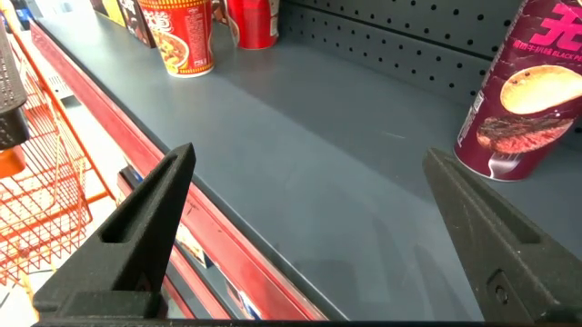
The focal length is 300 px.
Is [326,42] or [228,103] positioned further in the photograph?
[326,42]

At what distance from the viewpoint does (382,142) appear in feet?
1.07

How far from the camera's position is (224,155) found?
0.30 metres

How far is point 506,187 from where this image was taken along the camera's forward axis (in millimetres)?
279

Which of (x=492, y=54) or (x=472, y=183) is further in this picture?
(x=492, y=54)

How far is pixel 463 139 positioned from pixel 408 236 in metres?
0.12

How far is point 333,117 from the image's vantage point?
35.7 cm

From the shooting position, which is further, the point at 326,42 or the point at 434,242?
the point at 326,42

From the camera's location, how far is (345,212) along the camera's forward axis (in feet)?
0.84

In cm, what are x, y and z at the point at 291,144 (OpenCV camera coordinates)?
(0.1, -1.9, 31.9)

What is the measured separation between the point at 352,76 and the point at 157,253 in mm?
392

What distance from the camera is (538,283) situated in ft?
0.21

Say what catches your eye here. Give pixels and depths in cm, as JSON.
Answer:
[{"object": "grey shelf board", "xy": [318, 136], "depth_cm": 33.0}, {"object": "purple chips can", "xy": [523, 100], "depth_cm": 23.2}]

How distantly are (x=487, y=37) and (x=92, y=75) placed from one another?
512 millimetres

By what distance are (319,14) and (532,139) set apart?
33.7 cm

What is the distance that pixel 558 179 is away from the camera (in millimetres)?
285

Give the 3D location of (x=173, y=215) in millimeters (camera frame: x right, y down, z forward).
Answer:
(-39, 18, 99)

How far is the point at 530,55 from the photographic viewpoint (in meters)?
0.21
